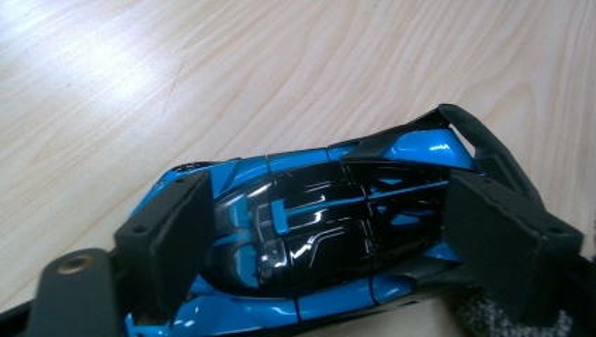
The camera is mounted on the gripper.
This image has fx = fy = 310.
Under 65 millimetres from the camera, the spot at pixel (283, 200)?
no
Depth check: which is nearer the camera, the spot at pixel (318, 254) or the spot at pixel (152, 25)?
the spot at pixel (318, 254)
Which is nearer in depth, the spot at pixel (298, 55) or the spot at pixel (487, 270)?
the spot at pixel (487, 270)
